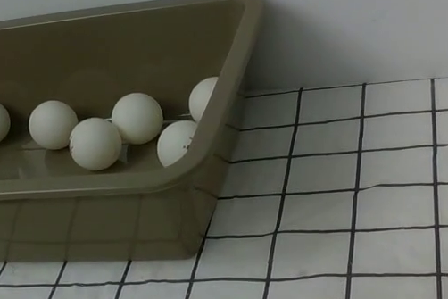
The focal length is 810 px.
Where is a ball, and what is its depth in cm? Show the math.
Location: (136, 116)
Endpoints: (119, 129), (159, 104)
Span in the image = √((159 − 119)² + (129 − 104)²) = 47 px
Actual span ≈ 3.6 cm
Distance = focal length × actual span ÷ span in the image = 810 × 3.6 ÷ 47 = 62.0 cm
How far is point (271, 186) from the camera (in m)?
0.552
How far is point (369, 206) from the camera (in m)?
0.509
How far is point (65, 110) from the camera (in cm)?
64.6
